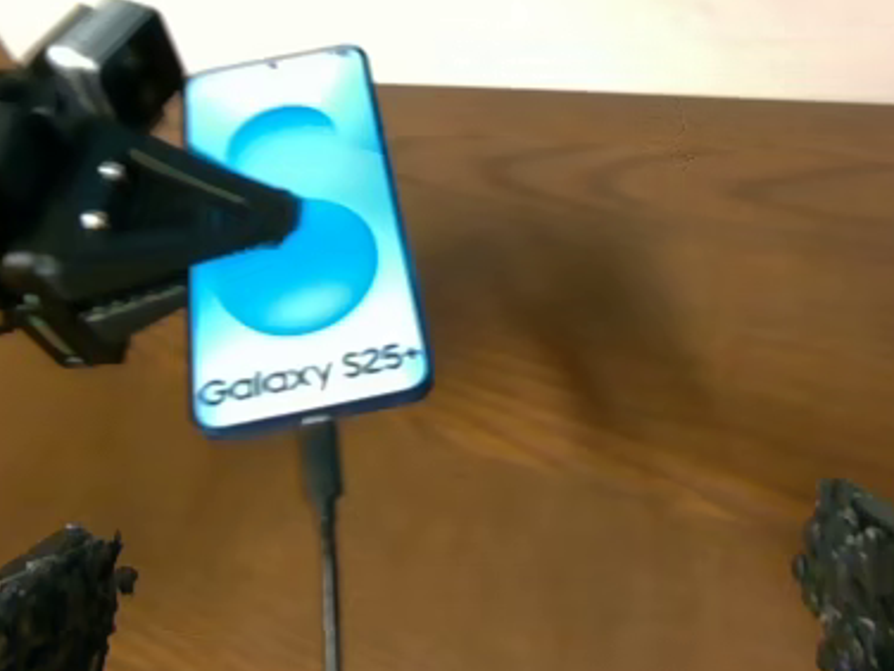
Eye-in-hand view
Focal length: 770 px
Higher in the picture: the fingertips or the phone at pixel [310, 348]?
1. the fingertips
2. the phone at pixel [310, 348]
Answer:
2
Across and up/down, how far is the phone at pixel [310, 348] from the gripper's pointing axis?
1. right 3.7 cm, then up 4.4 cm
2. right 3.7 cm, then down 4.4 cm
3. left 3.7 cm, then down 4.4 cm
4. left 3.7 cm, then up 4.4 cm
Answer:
3
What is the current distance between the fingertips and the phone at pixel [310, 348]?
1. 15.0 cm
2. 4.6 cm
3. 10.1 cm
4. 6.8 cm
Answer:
1
